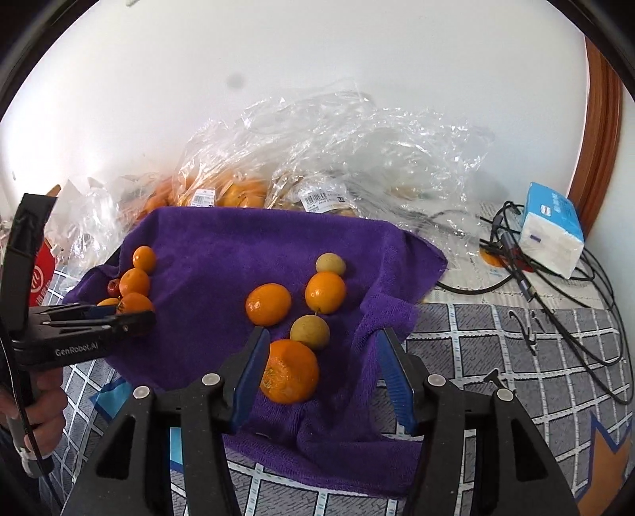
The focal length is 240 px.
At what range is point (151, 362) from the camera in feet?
0.54

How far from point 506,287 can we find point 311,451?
22.5 cm

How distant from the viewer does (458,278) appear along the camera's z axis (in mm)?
209

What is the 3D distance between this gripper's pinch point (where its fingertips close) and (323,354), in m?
0.04

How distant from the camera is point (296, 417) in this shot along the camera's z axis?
130 millimetres

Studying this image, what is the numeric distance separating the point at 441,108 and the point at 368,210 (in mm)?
203

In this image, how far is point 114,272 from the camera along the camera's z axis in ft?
0.73

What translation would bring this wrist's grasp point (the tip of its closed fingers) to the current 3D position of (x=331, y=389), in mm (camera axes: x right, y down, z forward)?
(5, 41, 16)

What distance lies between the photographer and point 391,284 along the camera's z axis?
171 mm

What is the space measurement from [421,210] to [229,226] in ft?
0.74

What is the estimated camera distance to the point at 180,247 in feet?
0.89

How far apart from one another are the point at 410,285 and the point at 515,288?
122mm

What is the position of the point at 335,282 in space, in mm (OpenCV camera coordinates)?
(10, 9, 182)

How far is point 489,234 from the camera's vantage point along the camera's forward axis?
0.25 metres

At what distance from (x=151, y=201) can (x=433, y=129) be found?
0.42m

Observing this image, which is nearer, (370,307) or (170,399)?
(170,399)

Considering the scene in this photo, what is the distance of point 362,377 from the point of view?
0.13 m

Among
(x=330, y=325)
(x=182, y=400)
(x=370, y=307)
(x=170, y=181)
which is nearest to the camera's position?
(x=182, y=400)

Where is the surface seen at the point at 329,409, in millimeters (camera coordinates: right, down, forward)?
(5, 86, 133)

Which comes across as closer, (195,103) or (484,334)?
(484,334)

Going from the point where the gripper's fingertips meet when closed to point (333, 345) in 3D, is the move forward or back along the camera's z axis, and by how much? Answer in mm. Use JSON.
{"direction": "forward", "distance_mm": 40}

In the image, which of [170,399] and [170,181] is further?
[170,181]

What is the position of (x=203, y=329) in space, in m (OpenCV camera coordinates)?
(-0.101, 0.051, 0.188)

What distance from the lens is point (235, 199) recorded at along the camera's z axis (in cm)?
29.9

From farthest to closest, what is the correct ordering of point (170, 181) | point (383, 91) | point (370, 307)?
point (170, 181) → point (383, 91) → point (370, 307)

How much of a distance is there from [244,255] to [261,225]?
37 millimetres

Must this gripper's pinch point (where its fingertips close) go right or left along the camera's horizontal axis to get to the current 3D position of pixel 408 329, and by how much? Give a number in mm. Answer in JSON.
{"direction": "right", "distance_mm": 50}
